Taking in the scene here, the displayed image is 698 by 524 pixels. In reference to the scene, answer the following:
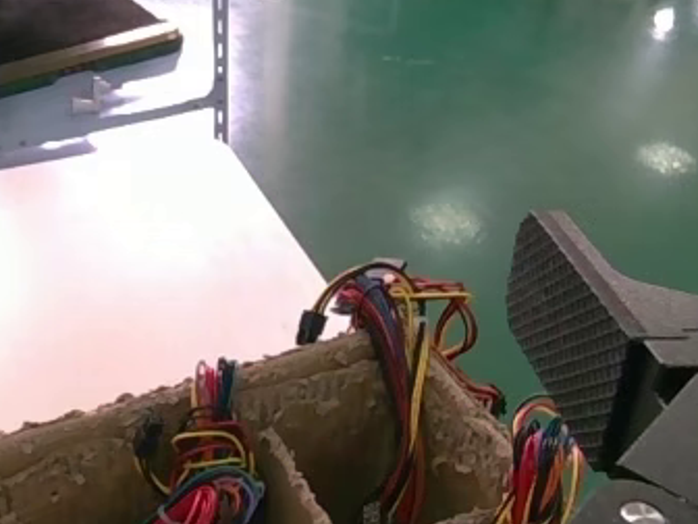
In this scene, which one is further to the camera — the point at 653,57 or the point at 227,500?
the point at 653,57

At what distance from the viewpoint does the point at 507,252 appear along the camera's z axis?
227.6cm

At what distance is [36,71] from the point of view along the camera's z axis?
1.739 metres

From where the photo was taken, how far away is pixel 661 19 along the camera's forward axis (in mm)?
3433

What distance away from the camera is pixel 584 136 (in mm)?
2749

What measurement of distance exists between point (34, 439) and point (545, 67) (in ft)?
9.335

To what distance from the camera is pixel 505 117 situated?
278.1 centimetres

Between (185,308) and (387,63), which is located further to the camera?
(387,63)

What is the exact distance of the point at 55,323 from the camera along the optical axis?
867 millimetres

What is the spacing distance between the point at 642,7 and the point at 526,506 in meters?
3.419

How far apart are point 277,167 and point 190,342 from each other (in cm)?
164.1

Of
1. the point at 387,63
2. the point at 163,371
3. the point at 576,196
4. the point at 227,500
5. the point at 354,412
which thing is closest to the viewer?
the point at 227,500

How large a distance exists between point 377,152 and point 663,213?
28.49 inches

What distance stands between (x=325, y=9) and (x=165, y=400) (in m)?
3.029

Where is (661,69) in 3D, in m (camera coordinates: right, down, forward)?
(0.978, -0.626, 3.129)

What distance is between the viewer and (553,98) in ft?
9.509

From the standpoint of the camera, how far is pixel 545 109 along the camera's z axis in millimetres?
2847

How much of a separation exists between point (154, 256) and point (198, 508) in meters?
0.590

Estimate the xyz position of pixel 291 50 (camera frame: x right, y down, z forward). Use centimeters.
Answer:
(-19.4, -70.7, 302.3)

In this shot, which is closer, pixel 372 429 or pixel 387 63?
pixel 372 429

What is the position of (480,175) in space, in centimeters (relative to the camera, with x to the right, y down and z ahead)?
(33.6, -23.4, 252.6)

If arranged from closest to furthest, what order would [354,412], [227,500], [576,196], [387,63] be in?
[227,500] → [354,412] → [576,196] → [387,63]

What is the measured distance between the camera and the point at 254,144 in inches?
100.33
